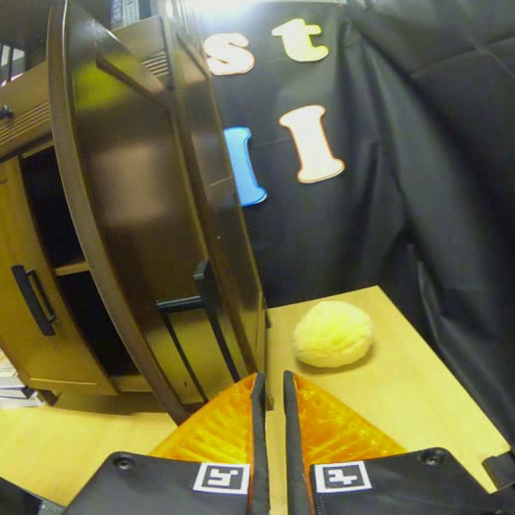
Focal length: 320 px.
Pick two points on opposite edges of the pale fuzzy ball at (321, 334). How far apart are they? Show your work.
Physical size ~ 16.9 cm
Edge pixels: (292, 334), (375, 334)
Size in pixels = 375 - 292 = 83 px
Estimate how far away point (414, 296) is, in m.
1.05
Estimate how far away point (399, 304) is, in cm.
113.5
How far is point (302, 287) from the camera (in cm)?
119.5
